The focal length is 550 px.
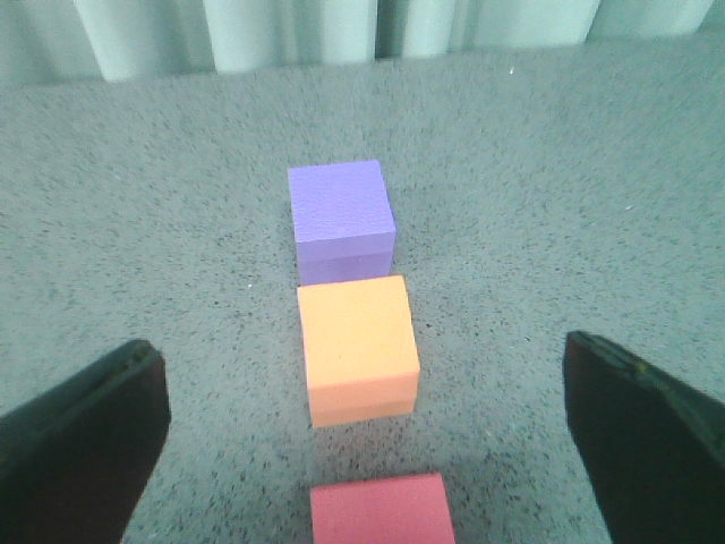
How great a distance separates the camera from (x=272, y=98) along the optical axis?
0.487 metres

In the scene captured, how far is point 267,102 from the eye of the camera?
48.3 cm

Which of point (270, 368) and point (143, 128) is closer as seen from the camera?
point (270, 368)

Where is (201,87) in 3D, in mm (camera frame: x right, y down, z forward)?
(-143, -140, 492)

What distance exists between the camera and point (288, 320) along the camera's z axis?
361 millimetres

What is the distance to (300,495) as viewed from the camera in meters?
0.299

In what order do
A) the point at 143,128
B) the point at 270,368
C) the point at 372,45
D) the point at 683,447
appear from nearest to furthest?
the point at 683,447 < the point at 270,368 < the point at 143,128 < the point at 372,45

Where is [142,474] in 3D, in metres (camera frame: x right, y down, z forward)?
(-0.035, 0.036, 0.088)

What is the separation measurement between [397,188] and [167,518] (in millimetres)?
266

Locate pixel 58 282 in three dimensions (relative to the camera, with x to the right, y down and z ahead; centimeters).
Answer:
(-20.3, 2.4, 37.2)

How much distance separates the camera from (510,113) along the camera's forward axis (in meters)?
0.486

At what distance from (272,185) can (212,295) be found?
103 millimetres

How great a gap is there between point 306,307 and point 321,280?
67 mm

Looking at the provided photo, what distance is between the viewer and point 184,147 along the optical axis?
0.449 m

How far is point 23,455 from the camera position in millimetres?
62

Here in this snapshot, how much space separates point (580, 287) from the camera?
0.384 meters

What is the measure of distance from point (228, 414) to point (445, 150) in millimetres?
265

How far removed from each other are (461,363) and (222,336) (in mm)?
152

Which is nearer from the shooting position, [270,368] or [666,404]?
[666,404]

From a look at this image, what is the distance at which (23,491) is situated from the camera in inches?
2.42

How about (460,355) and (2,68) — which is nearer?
(460,355)

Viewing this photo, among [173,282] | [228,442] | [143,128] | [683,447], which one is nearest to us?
[683,447]

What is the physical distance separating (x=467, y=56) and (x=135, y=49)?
29.9 centimetres
